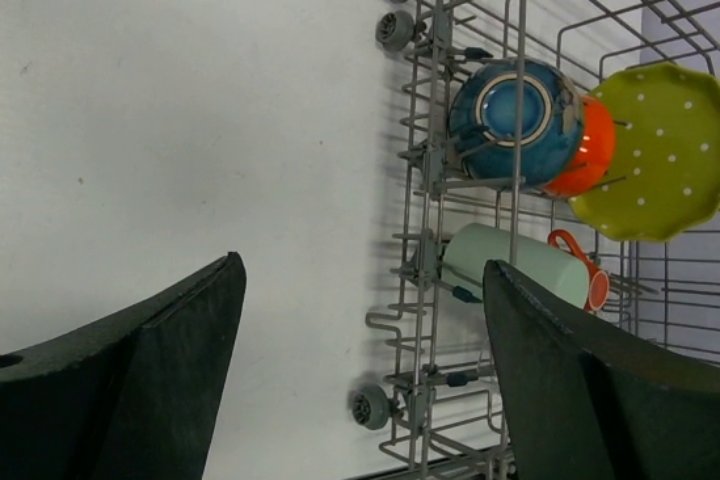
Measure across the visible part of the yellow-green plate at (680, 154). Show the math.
True span ≈ 18.5 cm
Edge pixels: (646, 239), (680, 67)
Span in the image = √((680 - 646)² + (239 - 67)²) = 175 px
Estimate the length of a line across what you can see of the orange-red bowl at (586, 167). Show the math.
True span ≈ 9.5 cm
Edge pixels: (568, 195), (606, 107)
Span in the image = √((606 - 568)² + (195 - 107)²) = 96 px
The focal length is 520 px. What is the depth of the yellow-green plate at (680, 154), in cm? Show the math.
Depth = focal length × true span / span in the image = 520 × 18.5 / 175 = 55.0 cm
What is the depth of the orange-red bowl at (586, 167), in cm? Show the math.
Depth = focal length × true span / span in the image = 520 × 9.5 / 96 = 51.5 cm
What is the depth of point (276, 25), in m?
0.399
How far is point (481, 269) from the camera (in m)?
0.419
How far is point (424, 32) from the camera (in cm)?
46.8
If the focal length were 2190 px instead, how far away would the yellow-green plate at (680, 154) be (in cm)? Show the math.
Depth = focal length × true span / span in the image = 2190 × 18.5 / 175 = 231.5 cm
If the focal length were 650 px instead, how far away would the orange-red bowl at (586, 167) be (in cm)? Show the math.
Depth = focal length × true span / span in the image = 650 × 9.5 / 96 = 64.3 cm
